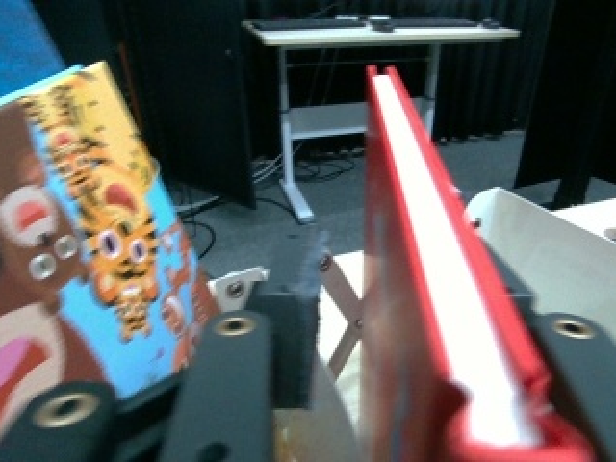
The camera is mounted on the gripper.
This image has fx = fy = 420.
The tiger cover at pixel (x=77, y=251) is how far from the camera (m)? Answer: Estimated at 0.116 m.
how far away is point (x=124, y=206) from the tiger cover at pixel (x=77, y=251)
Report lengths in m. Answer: Best guess: 0.029 m.
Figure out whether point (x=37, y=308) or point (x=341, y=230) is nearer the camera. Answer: Looks like point (x=37, y=308).
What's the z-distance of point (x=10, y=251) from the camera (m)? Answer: The depth is 0.095 m.
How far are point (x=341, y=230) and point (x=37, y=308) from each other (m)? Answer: Roughly 1.702 m.
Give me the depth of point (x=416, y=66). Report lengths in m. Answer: It's about 2.230 m away.
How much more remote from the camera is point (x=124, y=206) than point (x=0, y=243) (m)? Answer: Point (x=124, y=206) is 0.049 m farther back.
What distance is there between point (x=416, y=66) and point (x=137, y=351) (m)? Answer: I get 2.385 m.
